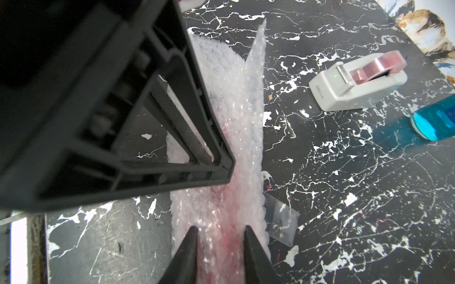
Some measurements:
Operator: How far apart are the fingertips and the red bottle at pixel (227, 245)? I need it in inches.
Robot: 0.3
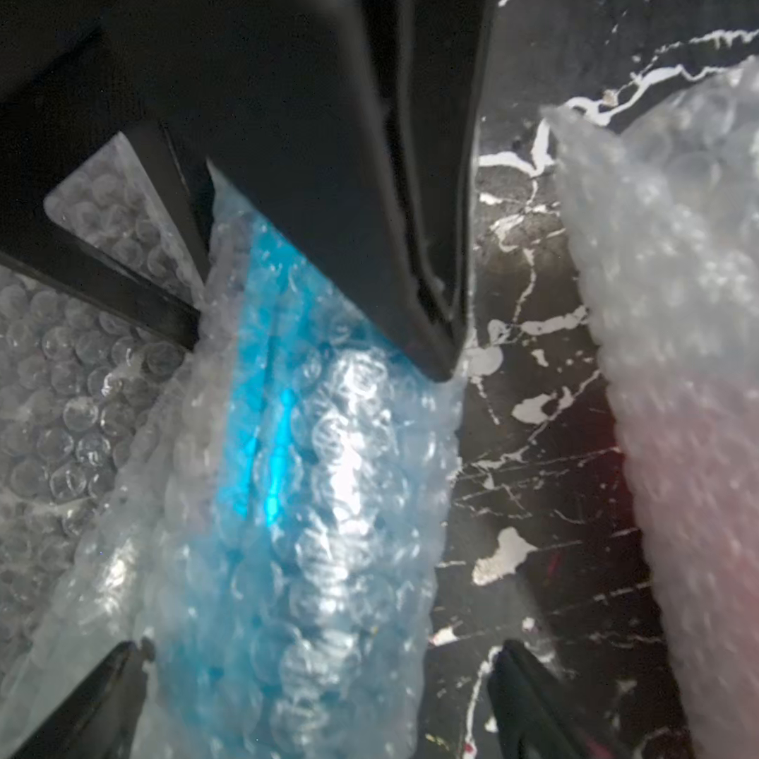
Operator: How far apart are the fingertips and the blue bottle at pixel (267, 454)? I need it in inches.
Robot: 1.6
